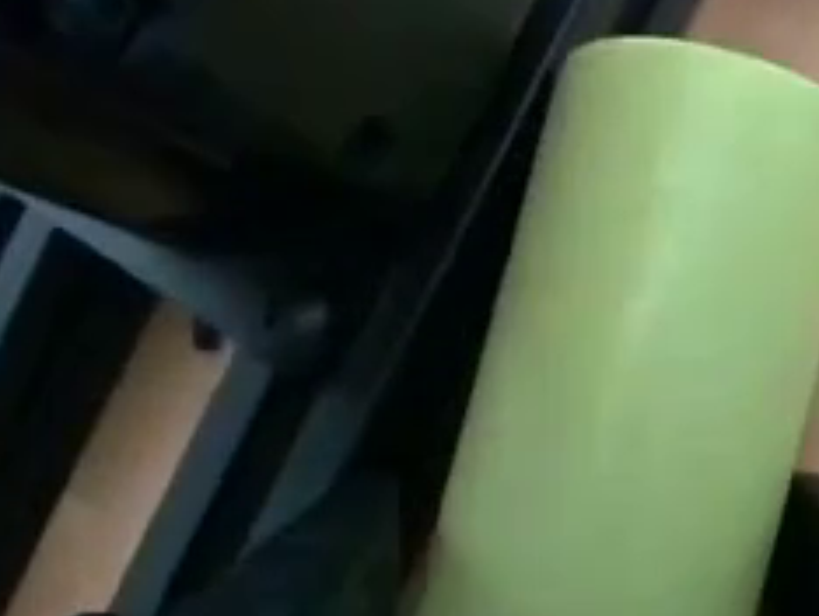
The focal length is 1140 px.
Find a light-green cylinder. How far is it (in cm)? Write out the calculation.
Pixel: (638, 411)
Edge pixels: (477, 379), (796, 461)
Apparent size = √((796 − 477)² + (461 − 379)²) = 329 px
True size ≈ 2.8 cm
Depth = focal length × true size ÷ apparent size = 1140 × 2.8 ÷ 329 = 9.7 cm
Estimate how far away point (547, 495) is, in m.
0.094
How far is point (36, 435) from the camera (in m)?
0.149
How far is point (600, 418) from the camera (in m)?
0.093
